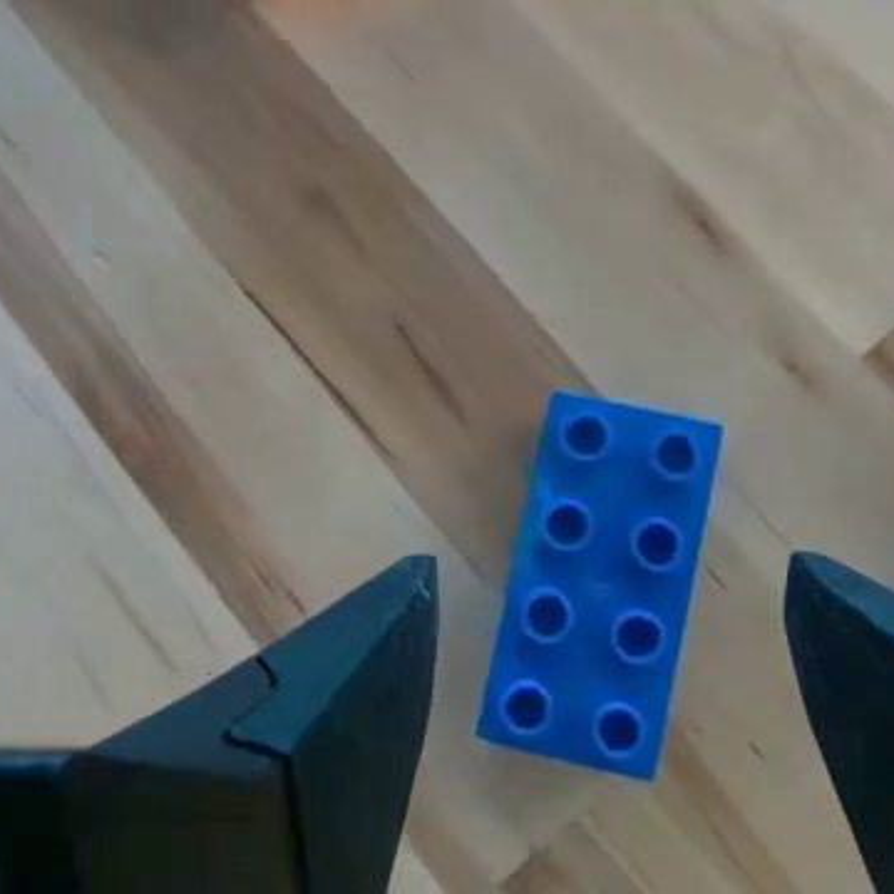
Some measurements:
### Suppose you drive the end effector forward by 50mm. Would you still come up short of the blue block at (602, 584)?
No.

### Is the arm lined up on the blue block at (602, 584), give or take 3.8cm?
Yes.

